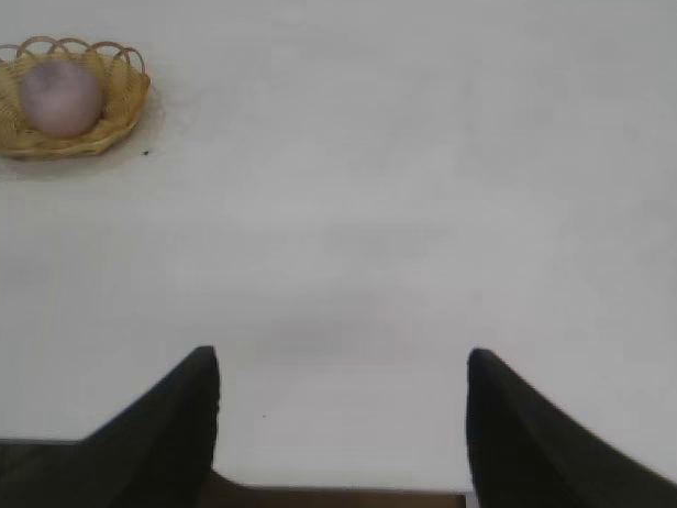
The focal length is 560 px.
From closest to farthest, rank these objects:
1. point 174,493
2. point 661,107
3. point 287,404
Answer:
point 174,493
point 287,404
point 661,107

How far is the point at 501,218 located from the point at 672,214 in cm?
11.0

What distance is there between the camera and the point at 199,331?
0.346 meters

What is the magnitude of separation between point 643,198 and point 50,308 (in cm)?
39.4

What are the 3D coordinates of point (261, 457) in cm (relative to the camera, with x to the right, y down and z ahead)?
(-4.1, 10.9, 30.6)

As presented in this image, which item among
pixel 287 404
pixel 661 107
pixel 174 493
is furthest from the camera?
pixel 661 107

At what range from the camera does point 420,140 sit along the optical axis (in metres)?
0.416

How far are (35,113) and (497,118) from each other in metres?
0.329

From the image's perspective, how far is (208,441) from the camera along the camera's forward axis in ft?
0.371

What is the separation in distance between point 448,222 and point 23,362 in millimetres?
278

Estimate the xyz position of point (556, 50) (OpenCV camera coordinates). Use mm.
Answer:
(177, -166, 455)

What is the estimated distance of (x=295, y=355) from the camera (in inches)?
13.28

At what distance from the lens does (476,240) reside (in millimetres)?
372

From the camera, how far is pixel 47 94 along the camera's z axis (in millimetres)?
391

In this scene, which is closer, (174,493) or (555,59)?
(174,493)

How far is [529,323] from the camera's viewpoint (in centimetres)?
33.9

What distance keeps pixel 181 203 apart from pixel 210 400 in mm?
303

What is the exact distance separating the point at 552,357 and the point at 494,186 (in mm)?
126

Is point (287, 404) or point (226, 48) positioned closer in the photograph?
point (287, 404)

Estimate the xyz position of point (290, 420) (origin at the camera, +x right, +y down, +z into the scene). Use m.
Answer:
(-0.027, 0.093, 0.317)

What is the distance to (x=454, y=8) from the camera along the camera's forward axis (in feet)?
1.600

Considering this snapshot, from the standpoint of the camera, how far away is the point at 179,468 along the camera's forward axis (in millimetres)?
97
